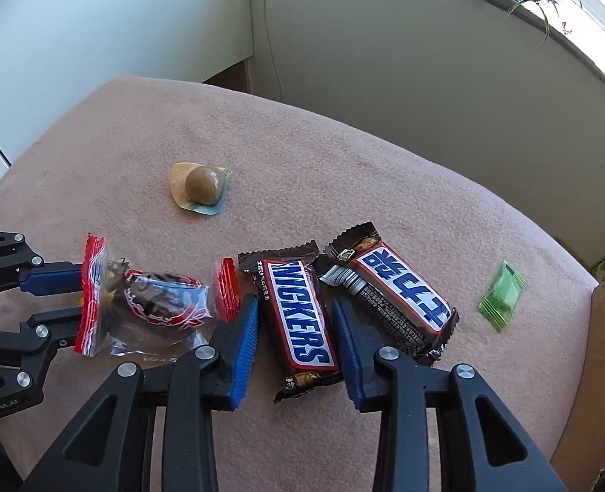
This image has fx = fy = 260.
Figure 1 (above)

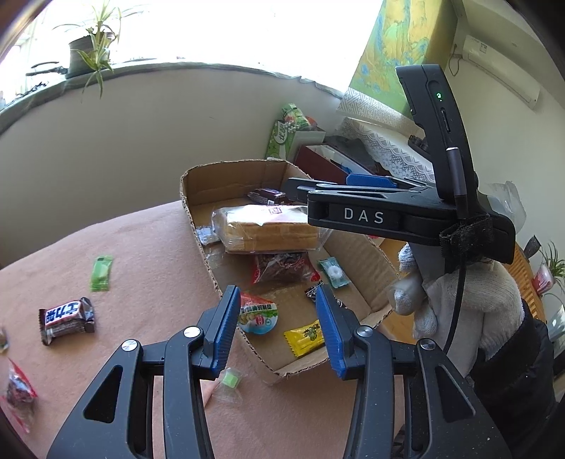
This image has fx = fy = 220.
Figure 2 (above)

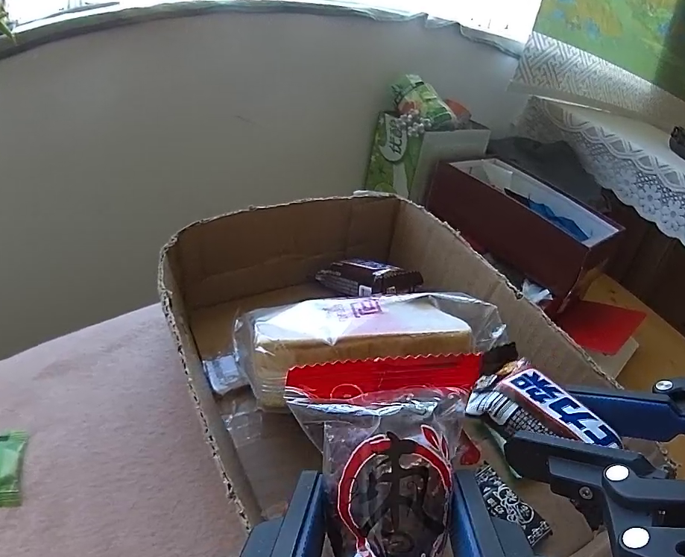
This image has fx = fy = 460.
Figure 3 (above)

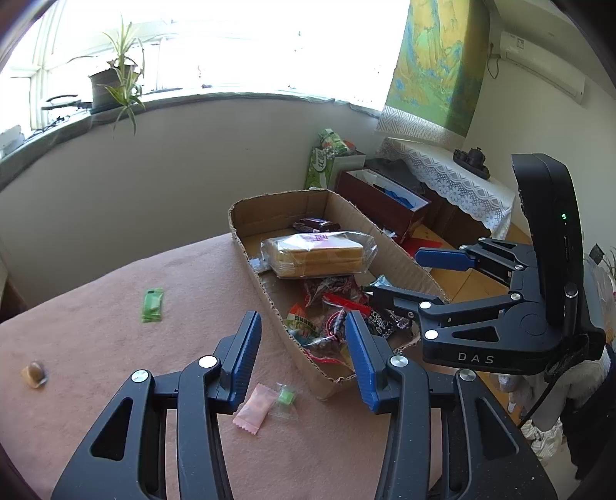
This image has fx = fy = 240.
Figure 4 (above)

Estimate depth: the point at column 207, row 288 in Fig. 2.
approximately 21.7 cm
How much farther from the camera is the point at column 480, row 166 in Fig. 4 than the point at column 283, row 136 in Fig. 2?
15.0 cm
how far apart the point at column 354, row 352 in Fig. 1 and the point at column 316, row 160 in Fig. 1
approximately 13.4 cm
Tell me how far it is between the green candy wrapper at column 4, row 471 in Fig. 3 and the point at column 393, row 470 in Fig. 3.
approximately 21.6 cm
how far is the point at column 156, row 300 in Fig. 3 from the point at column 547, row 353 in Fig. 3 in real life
approximately 66.3 cm
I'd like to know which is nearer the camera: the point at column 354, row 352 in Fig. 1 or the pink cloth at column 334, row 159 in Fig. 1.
the point at column 354, row 352 in Fig. 1
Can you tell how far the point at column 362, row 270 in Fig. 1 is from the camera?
approximately 12.0 cm
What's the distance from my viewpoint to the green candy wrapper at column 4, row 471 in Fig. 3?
approximately 17.7 cm
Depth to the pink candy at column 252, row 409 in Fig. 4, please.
approximately 17.2 cm
